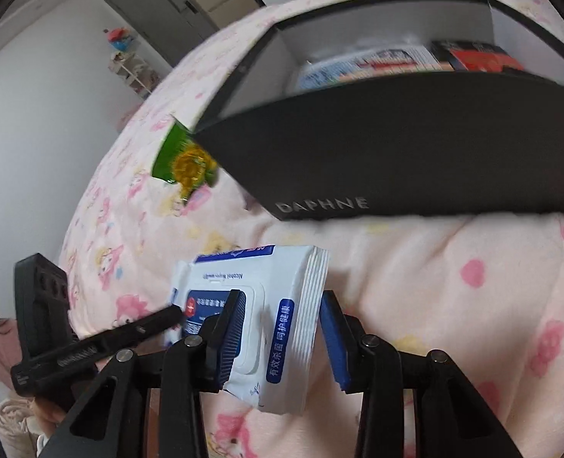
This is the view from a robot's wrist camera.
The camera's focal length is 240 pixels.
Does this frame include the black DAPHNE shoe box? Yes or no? Yes.
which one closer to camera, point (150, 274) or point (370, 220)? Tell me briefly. That's point (370, 220).
